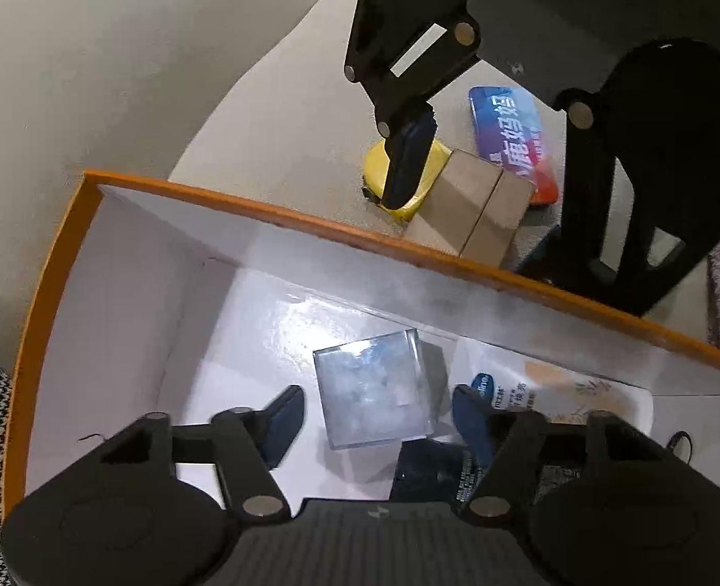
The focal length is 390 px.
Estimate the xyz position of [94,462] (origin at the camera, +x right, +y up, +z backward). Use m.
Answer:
(-0.059, -0.036, -0.064)

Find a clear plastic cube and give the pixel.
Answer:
(374, 388)

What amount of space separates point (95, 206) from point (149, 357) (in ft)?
0.339

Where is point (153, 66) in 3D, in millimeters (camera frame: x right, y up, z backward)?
(-187, 202, -266)

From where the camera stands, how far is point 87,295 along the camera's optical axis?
0.162m

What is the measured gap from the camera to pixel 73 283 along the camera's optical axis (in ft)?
0.499

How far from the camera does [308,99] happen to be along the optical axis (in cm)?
28.2

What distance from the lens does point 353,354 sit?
0.148 meters

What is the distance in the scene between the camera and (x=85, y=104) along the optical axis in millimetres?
231

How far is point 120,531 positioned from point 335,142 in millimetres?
261

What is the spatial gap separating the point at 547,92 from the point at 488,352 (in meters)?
0.132

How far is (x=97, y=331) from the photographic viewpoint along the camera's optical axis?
17.4 cm

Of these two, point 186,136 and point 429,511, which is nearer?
point 429,511

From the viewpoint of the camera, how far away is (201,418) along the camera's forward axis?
0.678ft

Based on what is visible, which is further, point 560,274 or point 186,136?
point 186,136

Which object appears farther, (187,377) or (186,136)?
(186,136)

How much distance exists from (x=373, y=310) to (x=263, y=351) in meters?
0.065

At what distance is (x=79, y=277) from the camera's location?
0.155 meters

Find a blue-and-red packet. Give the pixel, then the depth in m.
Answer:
[514,131], 0.207 m

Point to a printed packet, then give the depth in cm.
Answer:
[558, 396], 16.9 cm
